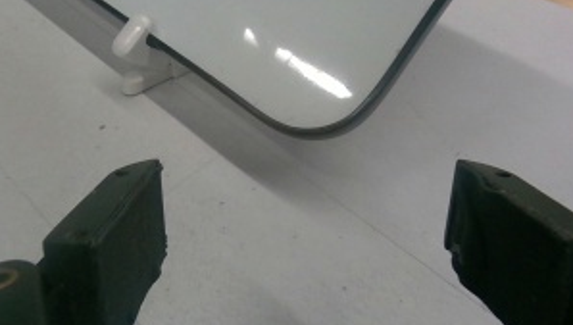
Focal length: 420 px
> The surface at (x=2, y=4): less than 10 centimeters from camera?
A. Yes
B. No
B
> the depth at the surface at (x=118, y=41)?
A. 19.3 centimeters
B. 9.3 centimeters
A
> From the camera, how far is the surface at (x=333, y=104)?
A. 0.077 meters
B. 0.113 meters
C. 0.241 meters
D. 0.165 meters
D
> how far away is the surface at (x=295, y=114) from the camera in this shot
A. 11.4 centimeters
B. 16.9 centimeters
B
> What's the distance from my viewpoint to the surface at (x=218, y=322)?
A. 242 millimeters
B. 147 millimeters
B
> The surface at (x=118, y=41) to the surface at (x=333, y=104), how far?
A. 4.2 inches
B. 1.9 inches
A
